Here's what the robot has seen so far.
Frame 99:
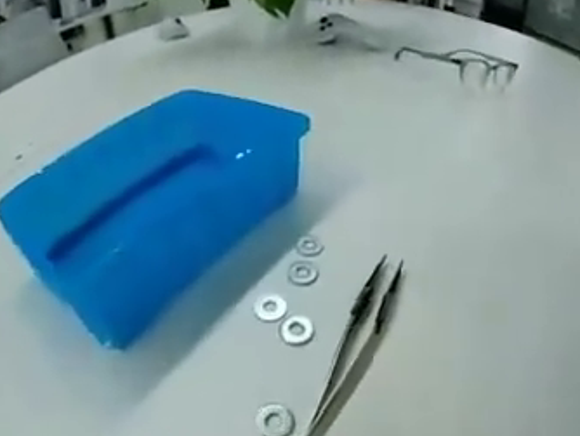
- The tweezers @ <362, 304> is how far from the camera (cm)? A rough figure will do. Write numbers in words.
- seventeen centimetres
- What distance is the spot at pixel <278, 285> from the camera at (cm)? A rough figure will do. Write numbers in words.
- eighteen centimetres
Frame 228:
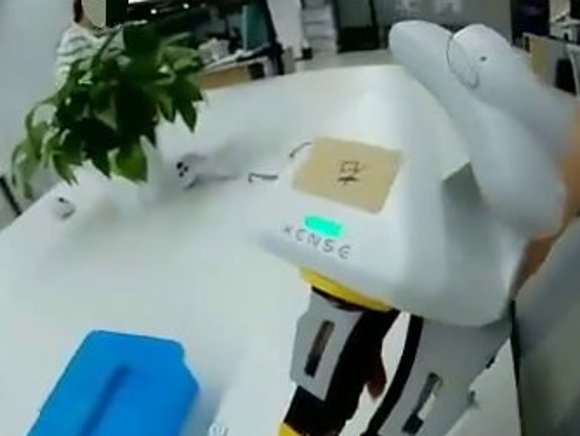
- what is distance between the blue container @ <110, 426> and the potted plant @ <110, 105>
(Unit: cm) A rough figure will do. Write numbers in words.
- forty-four centimetres
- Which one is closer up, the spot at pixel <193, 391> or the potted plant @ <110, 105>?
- the spot at pixel <193, 391>
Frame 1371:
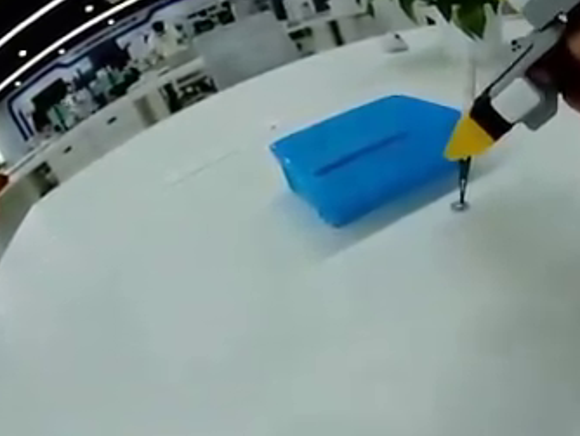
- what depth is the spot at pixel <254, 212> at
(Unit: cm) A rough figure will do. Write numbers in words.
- thirty-eight centimetres
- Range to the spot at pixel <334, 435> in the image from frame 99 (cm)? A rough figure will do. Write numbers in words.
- twelve centimetres
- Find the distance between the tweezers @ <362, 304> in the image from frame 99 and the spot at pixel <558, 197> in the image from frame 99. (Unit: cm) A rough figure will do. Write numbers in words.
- twenty-two centimetres
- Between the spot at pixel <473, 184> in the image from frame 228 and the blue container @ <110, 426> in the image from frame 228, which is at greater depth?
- the blue container @ <110, 426> in the image from frame 228
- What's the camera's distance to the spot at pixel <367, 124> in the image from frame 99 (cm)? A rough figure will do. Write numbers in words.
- thirty-three centimetres
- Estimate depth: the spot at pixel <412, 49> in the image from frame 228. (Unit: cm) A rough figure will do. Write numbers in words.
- seven centimetres
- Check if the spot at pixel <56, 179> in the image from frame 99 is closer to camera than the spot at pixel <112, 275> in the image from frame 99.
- nope
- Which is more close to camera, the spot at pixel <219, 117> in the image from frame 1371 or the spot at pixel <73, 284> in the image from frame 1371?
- the spot at pixel <73, 284> in the image from frame 1371
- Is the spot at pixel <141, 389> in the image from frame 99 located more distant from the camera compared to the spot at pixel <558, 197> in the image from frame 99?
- nope
